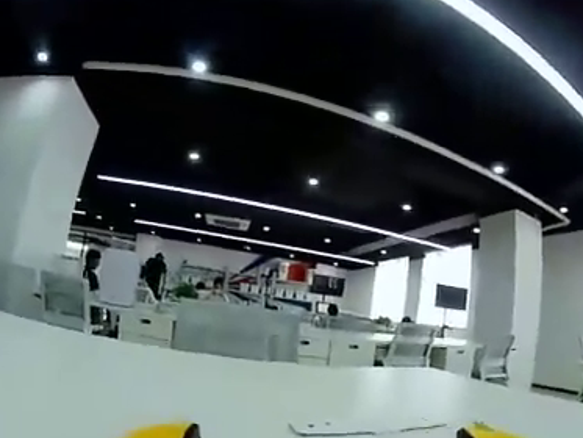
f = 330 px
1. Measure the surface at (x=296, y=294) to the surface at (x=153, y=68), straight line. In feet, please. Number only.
13
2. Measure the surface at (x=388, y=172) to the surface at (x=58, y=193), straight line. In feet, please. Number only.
13
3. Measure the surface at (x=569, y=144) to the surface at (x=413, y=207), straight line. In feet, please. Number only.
9
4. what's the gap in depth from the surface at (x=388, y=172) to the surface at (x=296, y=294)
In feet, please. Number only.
4
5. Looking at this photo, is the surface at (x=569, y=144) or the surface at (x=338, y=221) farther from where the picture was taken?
surface at (x=338, y=221)
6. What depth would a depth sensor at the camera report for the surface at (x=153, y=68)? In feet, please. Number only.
8
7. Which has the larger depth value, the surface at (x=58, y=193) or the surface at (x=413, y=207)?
surface at (x=413, y=207)
